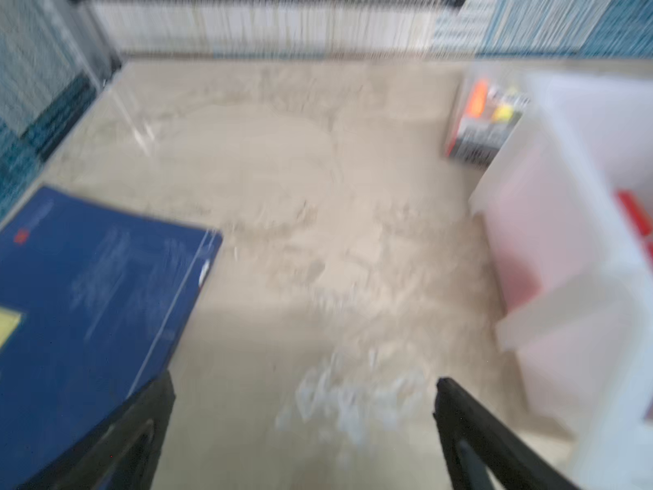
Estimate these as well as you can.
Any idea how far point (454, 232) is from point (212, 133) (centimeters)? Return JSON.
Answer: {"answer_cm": 22.7}
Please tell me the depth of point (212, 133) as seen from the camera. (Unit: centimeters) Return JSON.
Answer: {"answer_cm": 25.5}
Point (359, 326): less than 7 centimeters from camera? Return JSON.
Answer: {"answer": false}
